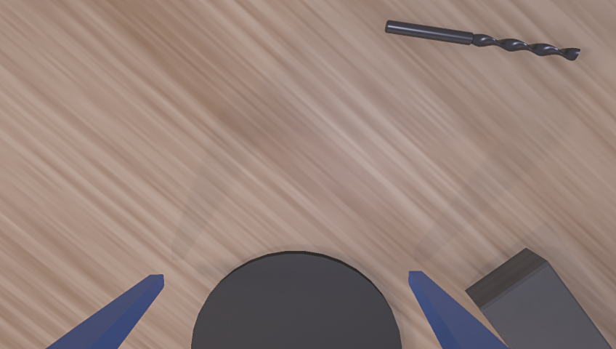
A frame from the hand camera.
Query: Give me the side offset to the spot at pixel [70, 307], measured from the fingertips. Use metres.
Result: left 0.091 metres
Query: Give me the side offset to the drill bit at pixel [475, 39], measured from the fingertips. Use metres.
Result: right 0.069 metres
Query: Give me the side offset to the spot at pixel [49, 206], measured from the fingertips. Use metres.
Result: left 0.096 metres
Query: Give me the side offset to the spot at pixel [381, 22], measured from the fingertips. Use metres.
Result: right 0.035 metres
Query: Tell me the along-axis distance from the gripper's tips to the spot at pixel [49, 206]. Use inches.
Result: 0.4 inches
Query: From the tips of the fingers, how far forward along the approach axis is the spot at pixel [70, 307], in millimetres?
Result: 10 millimetres
